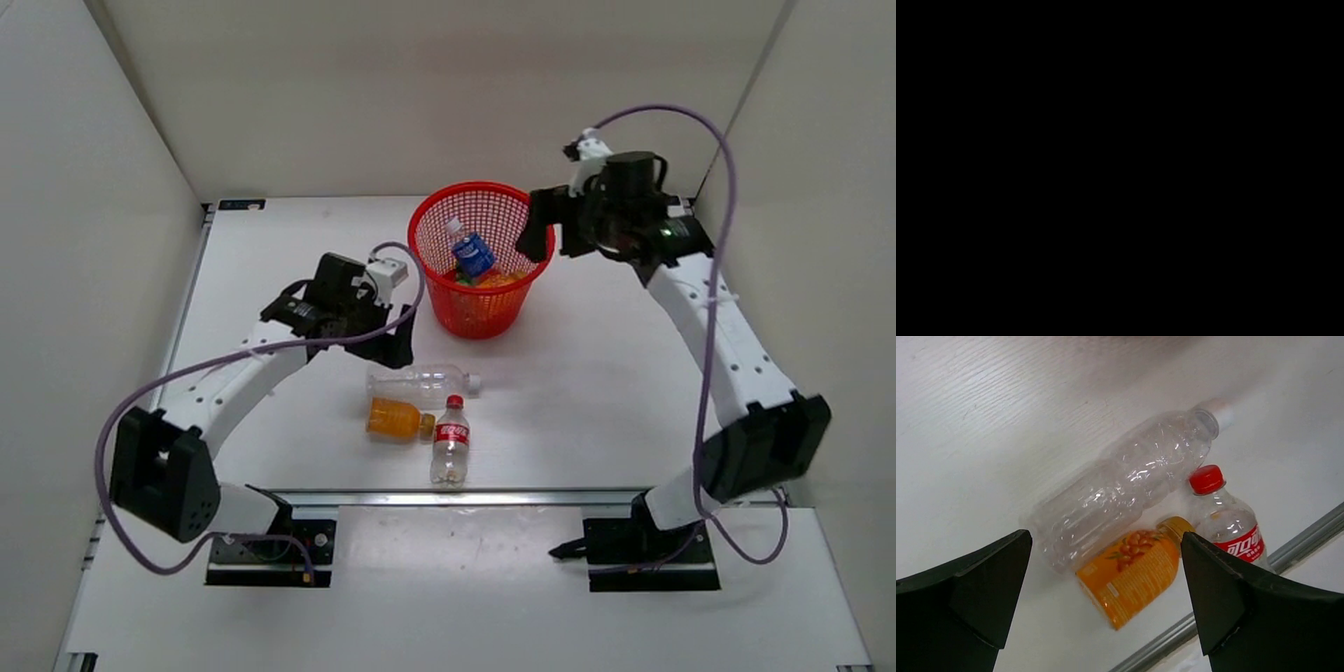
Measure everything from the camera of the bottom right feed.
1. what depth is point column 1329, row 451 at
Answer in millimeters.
319 mm
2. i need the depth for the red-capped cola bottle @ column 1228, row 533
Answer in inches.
9.8 in
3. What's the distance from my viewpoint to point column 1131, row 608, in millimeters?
226 mm
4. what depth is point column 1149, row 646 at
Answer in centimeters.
32.7 cm
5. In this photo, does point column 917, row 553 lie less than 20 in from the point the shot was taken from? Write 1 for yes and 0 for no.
1
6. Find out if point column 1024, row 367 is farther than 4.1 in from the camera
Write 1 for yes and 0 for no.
1
